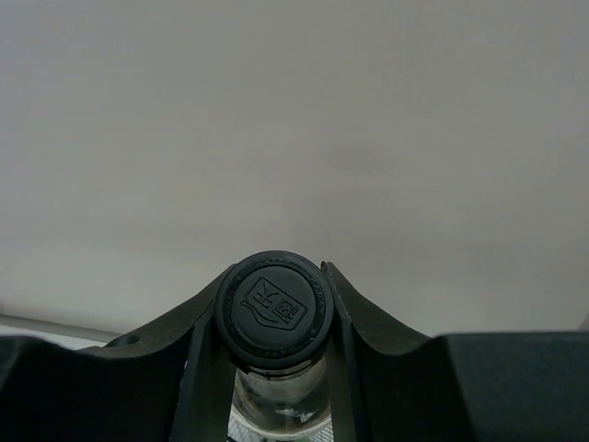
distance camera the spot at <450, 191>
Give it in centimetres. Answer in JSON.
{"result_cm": 38.1}
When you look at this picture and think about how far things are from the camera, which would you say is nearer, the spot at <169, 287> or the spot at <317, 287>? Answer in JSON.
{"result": "spot at <317, 287>"}
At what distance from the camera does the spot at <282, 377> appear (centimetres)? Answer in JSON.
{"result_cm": 9.3}
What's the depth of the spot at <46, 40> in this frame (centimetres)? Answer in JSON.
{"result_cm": 36.7}
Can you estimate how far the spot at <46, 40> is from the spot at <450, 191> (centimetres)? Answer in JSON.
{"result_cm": 44.4}
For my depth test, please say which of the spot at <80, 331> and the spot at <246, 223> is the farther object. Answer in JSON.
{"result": "spot at <80, 331>"}
